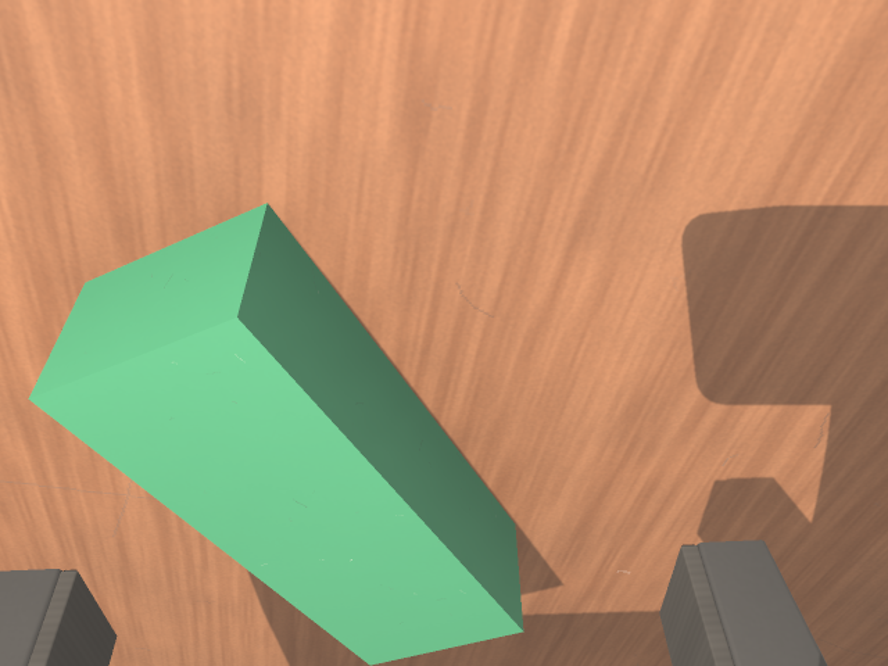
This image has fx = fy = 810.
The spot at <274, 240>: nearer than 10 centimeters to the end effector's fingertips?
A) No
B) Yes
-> B
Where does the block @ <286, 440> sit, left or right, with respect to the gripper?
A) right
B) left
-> B
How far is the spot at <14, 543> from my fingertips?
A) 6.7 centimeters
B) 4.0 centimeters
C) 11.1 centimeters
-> C
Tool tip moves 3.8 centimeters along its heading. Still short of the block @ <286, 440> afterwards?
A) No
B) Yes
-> A
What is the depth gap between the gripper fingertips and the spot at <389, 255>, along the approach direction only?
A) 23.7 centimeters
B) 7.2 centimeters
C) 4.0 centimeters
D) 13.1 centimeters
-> C
